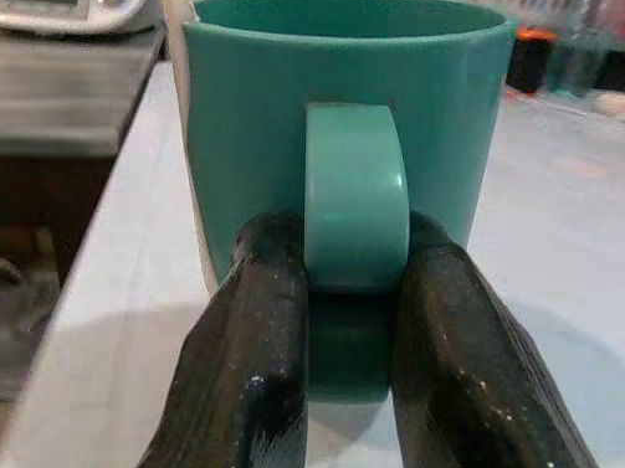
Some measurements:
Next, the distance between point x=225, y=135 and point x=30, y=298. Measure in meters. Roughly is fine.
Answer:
Straight line: 0.94m.
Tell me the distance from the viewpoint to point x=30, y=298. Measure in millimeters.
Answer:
892mm.
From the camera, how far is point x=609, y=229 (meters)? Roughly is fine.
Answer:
It's 0.33m away.
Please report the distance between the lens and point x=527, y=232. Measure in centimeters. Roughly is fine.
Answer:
Looks like 31cm.
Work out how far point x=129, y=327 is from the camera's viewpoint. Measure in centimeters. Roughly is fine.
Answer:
Depth: 20cm.
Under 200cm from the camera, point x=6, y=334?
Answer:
yes
